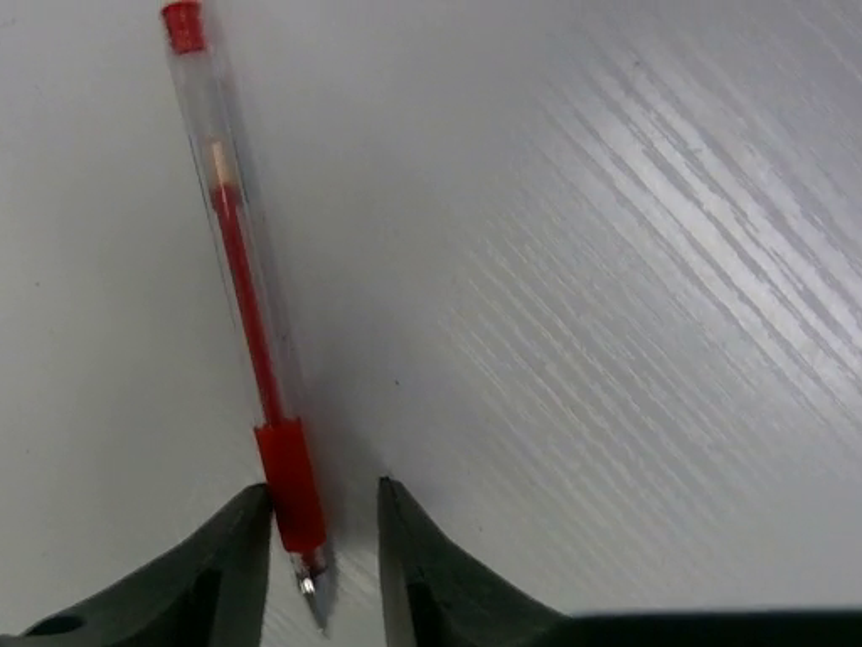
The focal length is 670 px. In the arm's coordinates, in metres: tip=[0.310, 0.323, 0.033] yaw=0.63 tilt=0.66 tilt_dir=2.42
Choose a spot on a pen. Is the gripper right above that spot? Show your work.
Pen: at (199, 88)
Spot straight below the gripper: (325, 492)
Offset right in the picture ~ -0.024 m
Offset up in the picture ~ 0.086 m
Picture right, in the arm's axes = (cos(yaw), sin(yaw)) = (cos(0.63), sin(0.63)) = (0.808, 0.589)
Picture up, in the arm's axes = (-sin(yaw), cos(yaw)) = (-0.589, 0.808)
Move = offset right * picture right + offset up * picture up = -0.024 * (0.808, 0.589) + 0.086 * (-0.589, 0.808) = (-0.070, 0.055) m
Target = tip + move = (0.310, 0.323) + (-0.070, 0.055) = (0.240, 0.378) m
Length of the move = sqrt((-0.070)**2 + 0.055**2) = 0.089 m
Lined up (within 0.02 m)? 0.089 >= 0.02, so no
